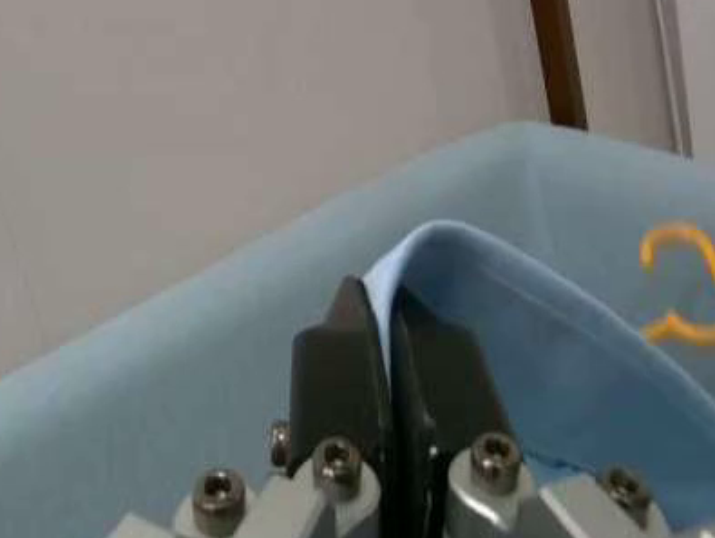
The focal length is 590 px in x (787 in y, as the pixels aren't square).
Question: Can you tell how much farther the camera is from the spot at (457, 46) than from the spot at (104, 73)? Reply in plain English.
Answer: 27.9 cm more distance.

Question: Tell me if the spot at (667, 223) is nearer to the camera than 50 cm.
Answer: No

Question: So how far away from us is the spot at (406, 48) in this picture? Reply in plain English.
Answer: 82.7 cm.

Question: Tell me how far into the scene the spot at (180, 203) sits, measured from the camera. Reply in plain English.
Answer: I'd say 65.1 cm.

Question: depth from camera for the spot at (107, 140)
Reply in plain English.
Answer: Roughly 60.3 cm from the viewpoint.

